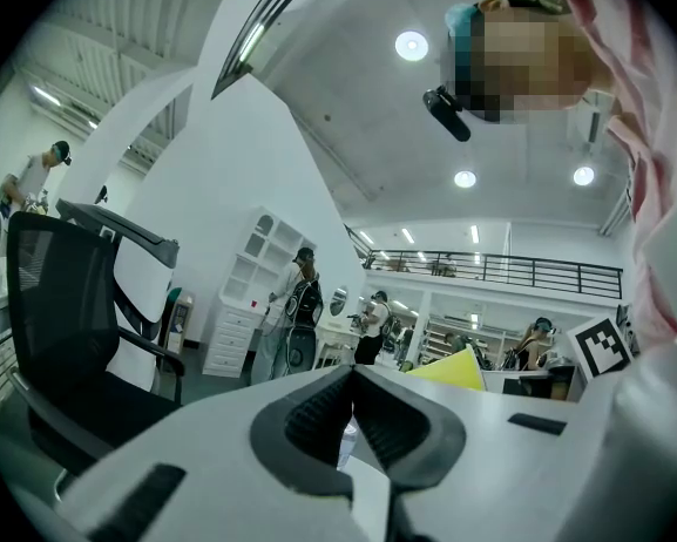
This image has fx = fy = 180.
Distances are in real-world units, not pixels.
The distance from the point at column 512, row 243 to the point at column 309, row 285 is 6.38m.
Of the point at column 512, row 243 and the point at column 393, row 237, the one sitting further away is the point at column 393, row 237.
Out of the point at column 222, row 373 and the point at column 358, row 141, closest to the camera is the point at column 222, row 373.
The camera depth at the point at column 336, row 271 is 3.16m.
